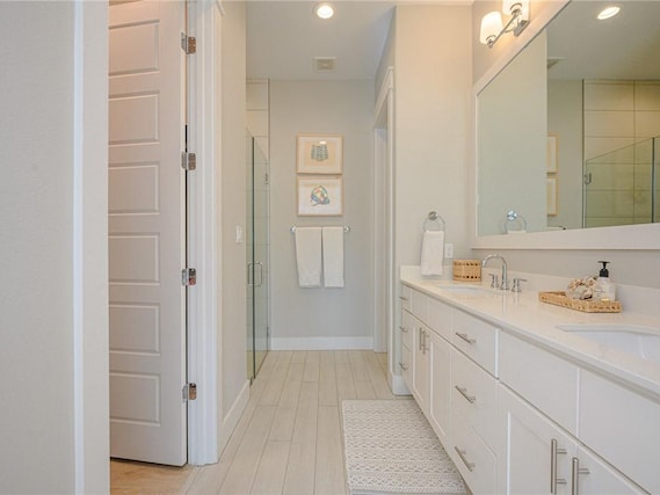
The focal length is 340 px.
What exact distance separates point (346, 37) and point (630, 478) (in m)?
3.08

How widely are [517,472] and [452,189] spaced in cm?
186

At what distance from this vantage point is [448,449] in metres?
1.46

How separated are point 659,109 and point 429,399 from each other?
1.47 m

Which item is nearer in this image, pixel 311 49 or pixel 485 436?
pixel 485 436

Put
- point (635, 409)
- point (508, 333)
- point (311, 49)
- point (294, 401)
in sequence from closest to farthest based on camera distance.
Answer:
point (635, 409) → point (508, 333) → point (294, 401) → point (311, 49)

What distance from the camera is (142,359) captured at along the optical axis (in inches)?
62.2

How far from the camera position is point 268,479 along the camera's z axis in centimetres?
152

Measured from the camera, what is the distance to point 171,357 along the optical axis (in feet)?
5.11

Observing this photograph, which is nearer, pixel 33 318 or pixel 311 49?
pixel 33 318

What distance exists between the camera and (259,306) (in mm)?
2975

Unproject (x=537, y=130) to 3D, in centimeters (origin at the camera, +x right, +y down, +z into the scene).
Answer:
(103, -58, 170)

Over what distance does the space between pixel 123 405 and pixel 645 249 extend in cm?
218

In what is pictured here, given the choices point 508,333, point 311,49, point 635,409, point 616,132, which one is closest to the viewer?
point 635,409

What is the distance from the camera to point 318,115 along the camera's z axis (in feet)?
11.4

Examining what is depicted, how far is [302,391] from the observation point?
2492 millimetres

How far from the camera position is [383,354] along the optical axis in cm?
337

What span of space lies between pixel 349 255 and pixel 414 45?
6.26 ft

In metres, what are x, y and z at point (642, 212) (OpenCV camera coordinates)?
(1.02, -0.11, 1.13)

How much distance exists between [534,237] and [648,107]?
74cm

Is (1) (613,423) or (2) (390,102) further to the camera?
(2) (390,102)

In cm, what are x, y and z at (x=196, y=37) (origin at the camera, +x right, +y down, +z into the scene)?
(-63, -99, 160)

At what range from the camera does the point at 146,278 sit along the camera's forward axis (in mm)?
1562
